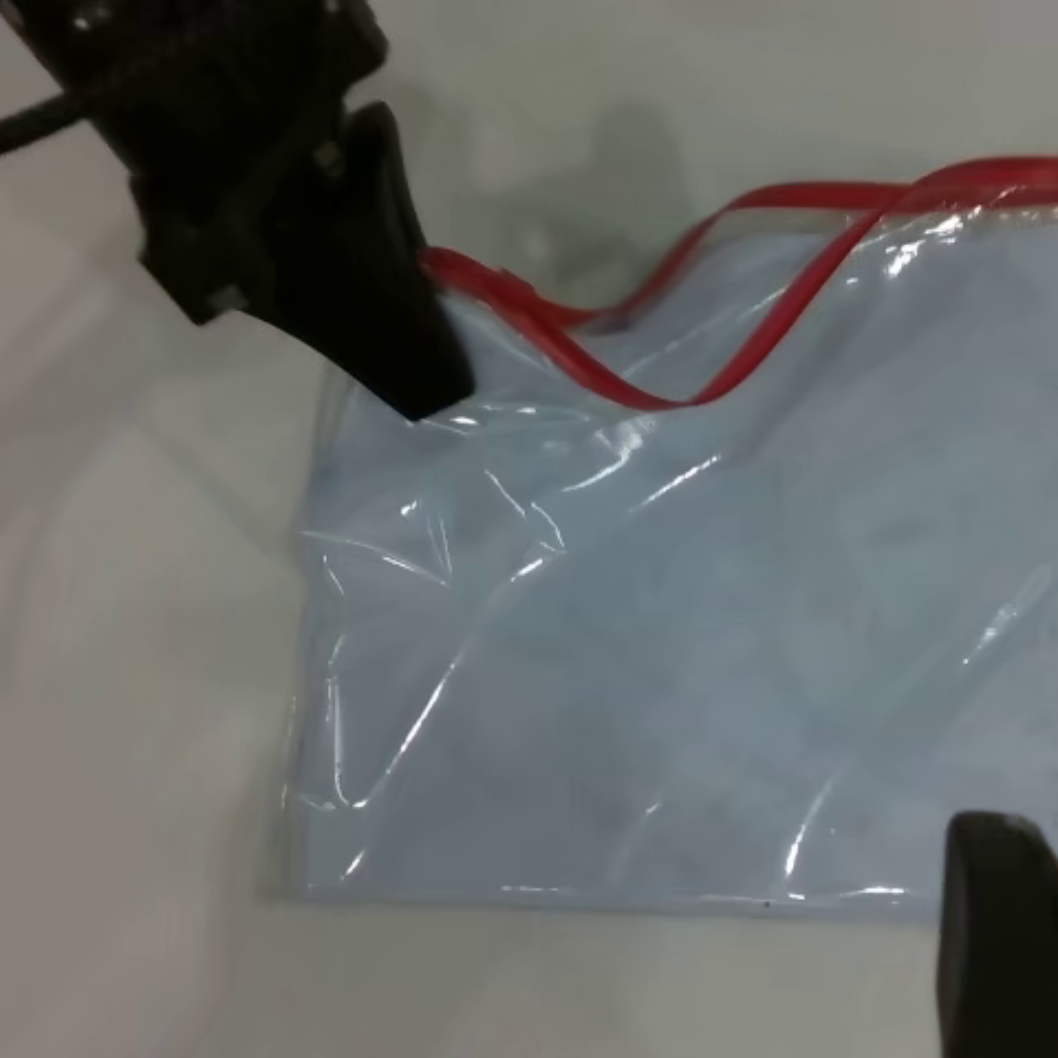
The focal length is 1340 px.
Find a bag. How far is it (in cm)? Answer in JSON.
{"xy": [966, 541], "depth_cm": 40.1}
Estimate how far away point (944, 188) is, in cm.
43.5
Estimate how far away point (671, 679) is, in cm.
40.5
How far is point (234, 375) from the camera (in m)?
0.467
